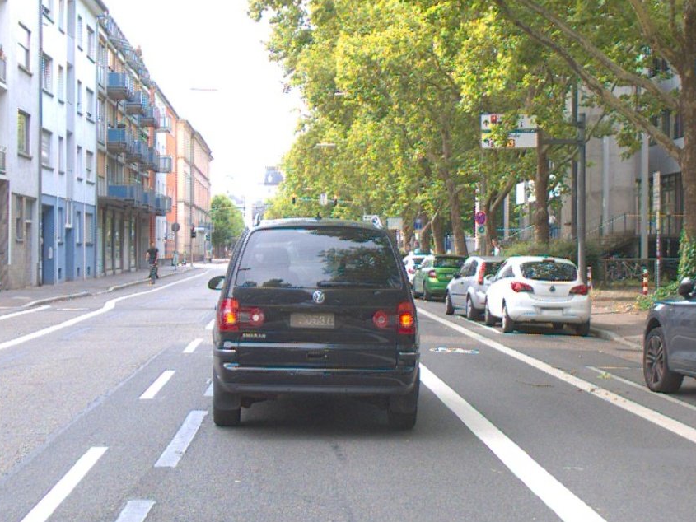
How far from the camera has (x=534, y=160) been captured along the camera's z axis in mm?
48449

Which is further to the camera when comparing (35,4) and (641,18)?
(35,4)

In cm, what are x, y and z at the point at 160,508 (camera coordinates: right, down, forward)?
(-110, 138, 779)

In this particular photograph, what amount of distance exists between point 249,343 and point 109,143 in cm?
5993

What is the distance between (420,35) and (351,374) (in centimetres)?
3319

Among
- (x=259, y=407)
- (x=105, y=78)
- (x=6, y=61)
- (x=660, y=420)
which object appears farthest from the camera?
(x=105, y=78)

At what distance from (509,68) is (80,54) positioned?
27.6 m

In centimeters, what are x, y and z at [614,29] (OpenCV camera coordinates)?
(657, -544, 3281)

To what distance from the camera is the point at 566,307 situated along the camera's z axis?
26.0 metres

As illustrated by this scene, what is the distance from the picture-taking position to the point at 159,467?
921cm

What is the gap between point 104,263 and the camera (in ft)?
224

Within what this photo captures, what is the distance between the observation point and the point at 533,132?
42.5 metres

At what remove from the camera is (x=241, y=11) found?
97.6 feet

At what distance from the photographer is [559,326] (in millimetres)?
28743

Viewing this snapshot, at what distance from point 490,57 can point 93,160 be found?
28741 millimetres

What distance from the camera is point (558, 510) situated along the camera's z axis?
7919 mm

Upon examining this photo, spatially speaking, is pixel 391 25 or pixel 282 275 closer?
pixel 282 275

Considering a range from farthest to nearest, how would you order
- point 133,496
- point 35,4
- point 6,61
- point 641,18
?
point 35,4
point 6,61
point 641,18
point 133,496

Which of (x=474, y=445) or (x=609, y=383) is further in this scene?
(x=609, y=383)

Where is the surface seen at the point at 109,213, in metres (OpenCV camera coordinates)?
(-12.43, -2.34, 69.11)

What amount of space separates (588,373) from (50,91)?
39007mm

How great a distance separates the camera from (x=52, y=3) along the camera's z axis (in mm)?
52380

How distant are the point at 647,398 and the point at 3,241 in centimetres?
3292
